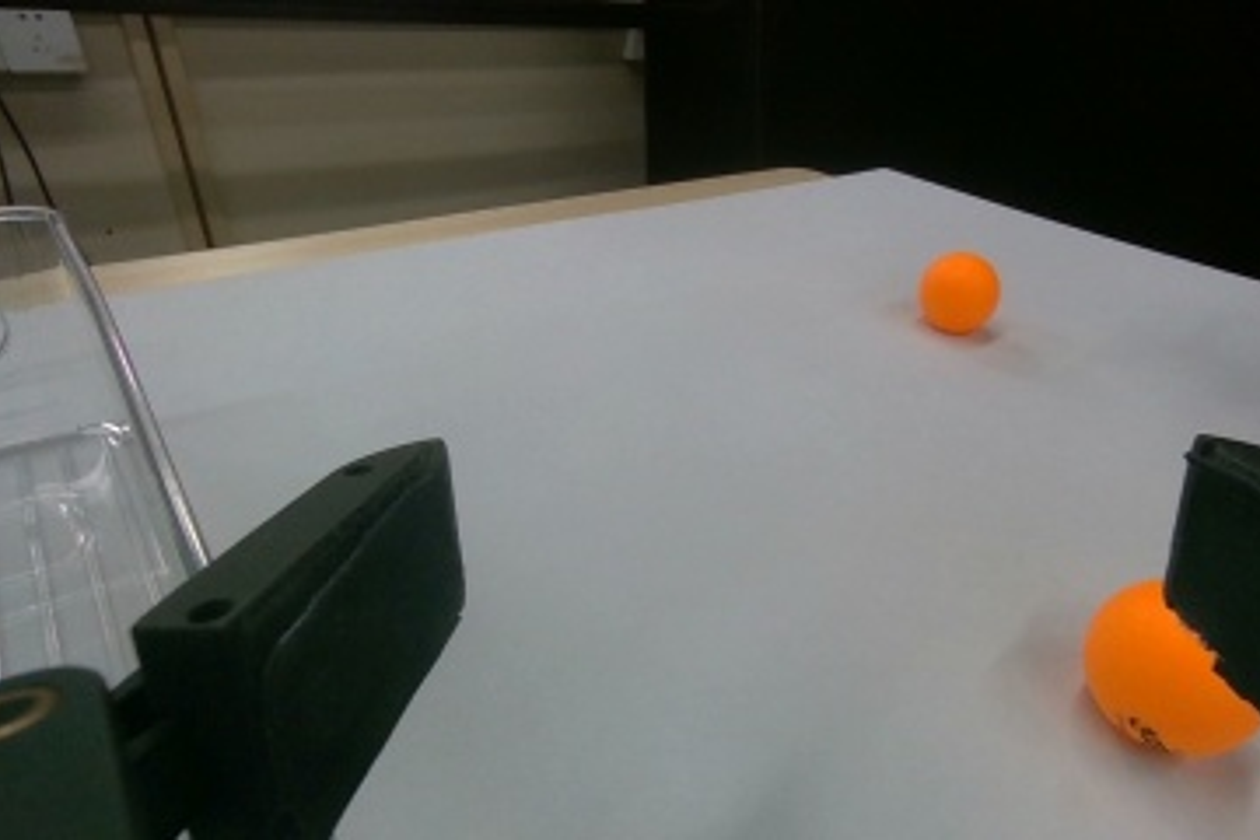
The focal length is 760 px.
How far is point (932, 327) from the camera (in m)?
0.394
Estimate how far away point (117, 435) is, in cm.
24.8
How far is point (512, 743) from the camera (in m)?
0.169
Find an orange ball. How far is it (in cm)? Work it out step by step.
Position in the image: (960, 281)
Edge pixels: (928, 322), (987, 263)
Size in pixels = √((987 − 928)² + (322 − 263)²) = 83 px
Real size ≈ 4.0 cm
Depth = focal length × real size / size in pixels = 760 × 4.0 / 83 = 36.6 cm
